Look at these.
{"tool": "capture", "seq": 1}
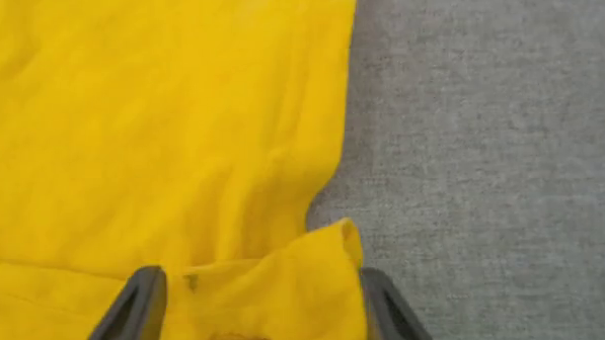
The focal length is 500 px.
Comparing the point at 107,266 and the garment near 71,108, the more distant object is the garment near 71,108.
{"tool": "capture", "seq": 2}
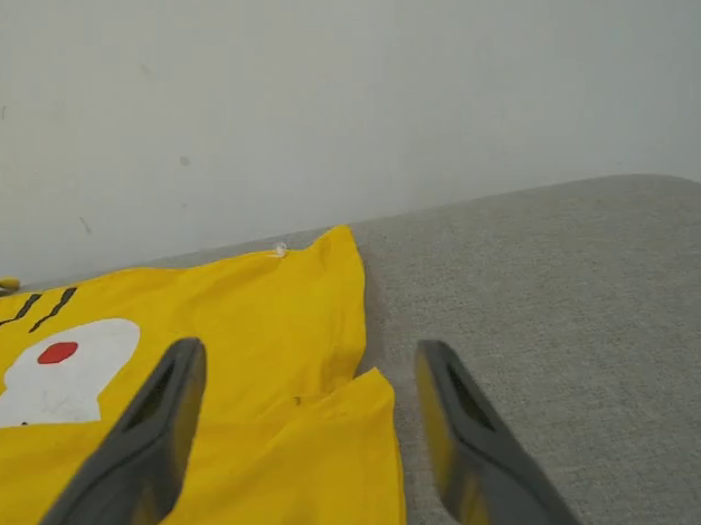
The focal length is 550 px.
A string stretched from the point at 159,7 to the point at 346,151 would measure 21.4 cm.
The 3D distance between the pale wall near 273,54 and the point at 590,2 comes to 29.0 cm.
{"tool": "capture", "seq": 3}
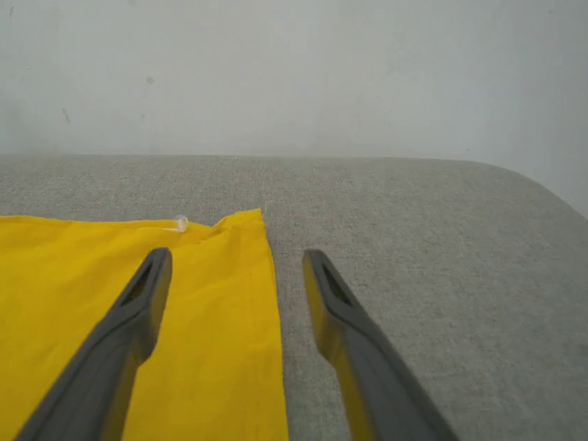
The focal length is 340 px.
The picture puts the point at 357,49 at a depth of 42.5 cm.
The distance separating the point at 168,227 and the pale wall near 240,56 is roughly 28.1 cm.
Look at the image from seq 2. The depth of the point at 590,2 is 51.5 cm.
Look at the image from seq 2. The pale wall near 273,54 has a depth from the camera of 50.9 cm.
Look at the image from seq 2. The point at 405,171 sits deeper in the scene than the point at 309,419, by 33.9 cm.
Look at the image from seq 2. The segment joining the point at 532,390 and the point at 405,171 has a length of 36.2 cm.
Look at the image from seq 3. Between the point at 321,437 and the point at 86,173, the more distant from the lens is the point at 86,173.
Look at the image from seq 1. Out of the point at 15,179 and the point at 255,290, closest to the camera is the point at 255,290.
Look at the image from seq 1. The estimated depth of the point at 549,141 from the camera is 14.6 cm.
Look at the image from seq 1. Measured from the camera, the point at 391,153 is 14.6 cm away.
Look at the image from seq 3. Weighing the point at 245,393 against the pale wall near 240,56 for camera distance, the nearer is the point at 245,393.
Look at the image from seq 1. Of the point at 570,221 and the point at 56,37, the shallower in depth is the point at 570,221.
